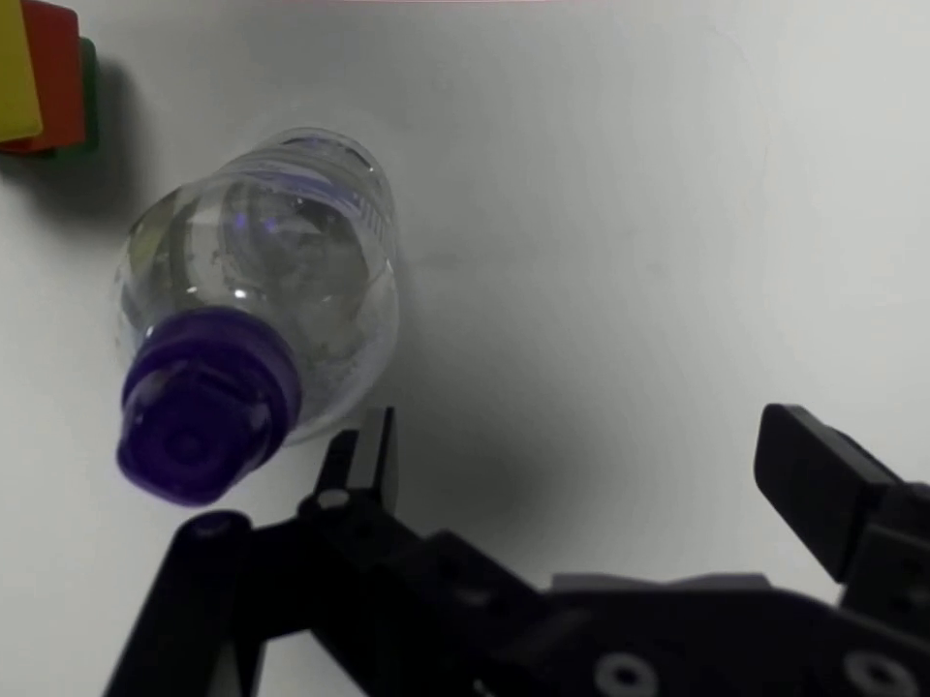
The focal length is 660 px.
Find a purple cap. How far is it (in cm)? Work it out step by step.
Location: (213, 388)
Edge pixels: (162, 497), (252, 317)
Size in pixels = sqrt((252 - 162)^2 + (497 - 317)^2) = 201 px
Physical size ≈ 3.7 cm
Depth = focal length * physical size / size in pixels = 660 * 3.7 / 201 = 12.1 cm
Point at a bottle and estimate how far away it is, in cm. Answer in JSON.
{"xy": [256, 284], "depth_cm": 14.9}
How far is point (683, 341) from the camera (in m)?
0.394
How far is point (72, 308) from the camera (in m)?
0.352
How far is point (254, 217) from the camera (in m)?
0.159
